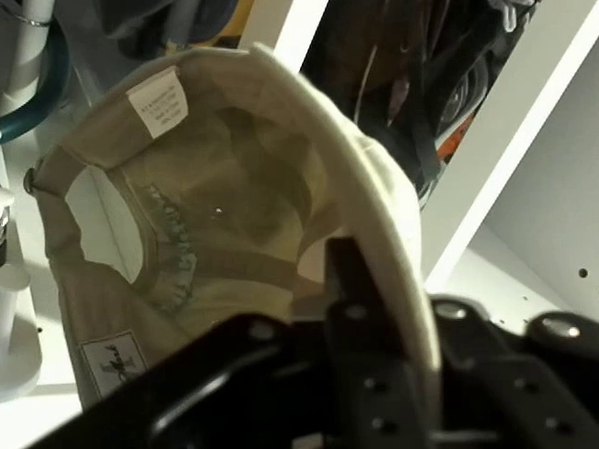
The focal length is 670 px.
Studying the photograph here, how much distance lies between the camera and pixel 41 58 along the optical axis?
562 millimetres

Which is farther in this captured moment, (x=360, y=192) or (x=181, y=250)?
(x=181, y=250)

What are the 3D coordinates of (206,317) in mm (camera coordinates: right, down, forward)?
(-29, 29, 207)

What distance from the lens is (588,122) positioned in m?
0.676

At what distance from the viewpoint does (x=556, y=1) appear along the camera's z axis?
1.355 feet

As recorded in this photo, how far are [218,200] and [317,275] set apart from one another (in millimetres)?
39

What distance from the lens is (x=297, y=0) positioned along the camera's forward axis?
1.018 ft

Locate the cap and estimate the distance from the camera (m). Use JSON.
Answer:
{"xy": [238, 188], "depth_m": 0.198}

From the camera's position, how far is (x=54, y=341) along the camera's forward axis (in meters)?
0.395

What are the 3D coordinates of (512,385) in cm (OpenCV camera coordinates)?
(3.0, 2.3, 10.1)

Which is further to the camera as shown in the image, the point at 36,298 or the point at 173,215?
the point at 36,298

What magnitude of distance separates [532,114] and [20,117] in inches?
14.02

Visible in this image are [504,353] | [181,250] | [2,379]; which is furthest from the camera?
[2,379]

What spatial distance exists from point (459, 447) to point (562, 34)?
369 millimetres

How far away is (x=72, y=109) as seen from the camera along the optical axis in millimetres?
617

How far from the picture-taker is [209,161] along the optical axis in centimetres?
19.9

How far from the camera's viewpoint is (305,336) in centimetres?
12.8
